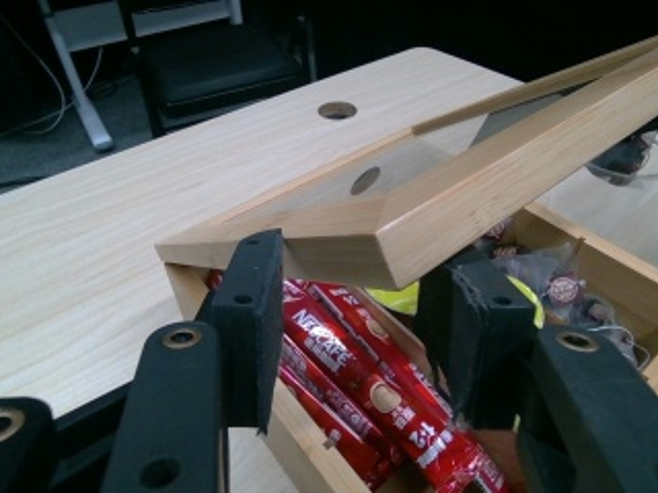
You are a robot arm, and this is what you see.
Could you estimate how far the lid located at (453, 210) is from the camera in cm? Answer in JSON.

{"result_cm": 10}

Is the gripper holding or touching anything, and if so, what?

Possibly touching the wooden lid

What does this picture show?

A black two-fingered gripper is at a wooden box with its clear-paneled lid partly raised, showing red Nescafe sachets and other small packets inside.

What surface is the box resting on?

A light wood-grain table

